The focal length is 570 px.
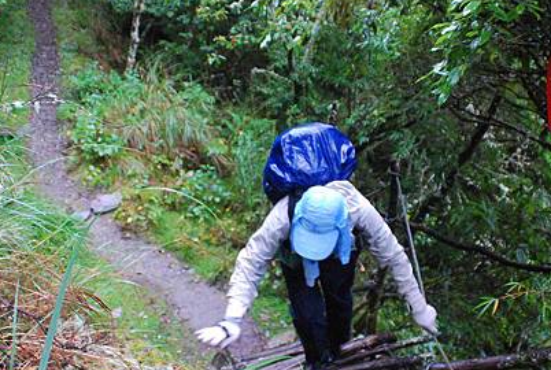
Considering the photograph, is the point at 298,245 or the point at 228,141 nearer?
the point at 298,245

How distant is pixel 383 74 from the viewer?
3.80 metres

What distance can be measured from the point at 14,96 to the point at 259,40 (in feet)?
12.2

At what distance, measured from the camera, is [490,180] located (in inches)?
148

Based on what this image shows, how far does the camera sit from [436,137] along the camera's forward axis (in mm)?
3469

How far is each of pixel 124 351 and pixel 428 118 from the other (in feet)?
6.88

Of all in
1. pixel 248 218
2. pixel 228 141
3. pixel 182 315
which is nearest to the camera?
pixel 182 315

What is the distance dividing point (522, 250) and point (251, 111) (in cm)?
585

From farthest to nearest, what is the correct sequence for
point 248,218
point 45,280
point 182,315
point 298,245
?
point 248,218 > point 182,315 > point 298,245 > point 45,280

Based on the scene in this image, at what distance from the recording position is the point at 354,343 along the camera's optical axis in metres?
3.56

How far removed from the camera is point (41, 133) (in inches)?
304

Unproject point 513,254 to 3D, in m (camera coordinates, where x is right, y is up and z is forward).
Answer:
(1.53, -0.45, 3.62)

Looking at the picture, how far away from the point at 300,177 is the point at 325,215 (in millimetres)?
267

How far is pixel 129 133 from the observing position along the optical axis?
773 cm

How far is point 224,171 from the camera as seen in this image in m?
7.94

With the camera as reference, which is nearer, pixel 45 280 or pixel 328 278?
pixel 45 280

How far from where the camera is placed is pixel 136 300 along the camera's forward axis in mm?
5266

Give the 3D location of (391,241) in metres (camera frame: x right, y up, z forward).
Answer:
(0.60, -0.29, 2.91)

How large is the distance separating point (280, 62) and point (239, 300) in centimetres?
451

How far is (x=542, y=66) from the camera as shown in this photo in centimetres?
266

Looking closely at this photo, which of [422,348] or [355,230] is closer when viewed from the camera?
[355,230]

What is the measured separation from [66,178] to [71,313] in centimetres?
527

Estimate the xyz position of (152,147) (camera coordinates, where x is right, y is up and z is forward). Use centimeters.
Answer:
(-167, 51, 774)
